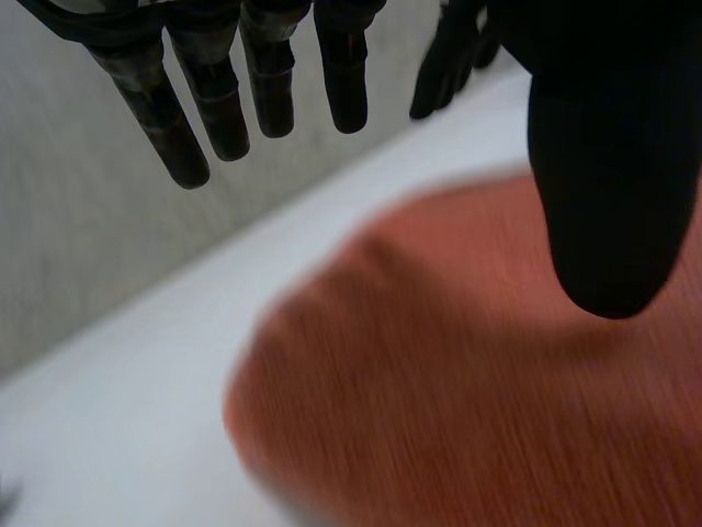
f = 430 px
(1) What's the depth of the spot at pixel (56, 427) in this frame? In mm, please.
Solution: 338 millimeters
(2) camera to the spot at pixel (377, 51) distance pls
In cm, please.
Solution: 71.4 centimeters
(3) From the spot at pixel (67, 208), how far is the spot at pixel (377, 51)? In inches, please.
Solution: 20.7 inches
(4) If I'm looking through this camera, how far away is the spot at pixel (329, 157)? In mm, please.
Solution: 708 millimeters
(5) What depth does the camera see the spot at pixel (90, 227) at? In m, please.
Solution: 0.564 meters
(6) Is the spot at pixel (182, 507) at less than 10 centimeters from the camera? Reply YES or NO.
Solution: NO
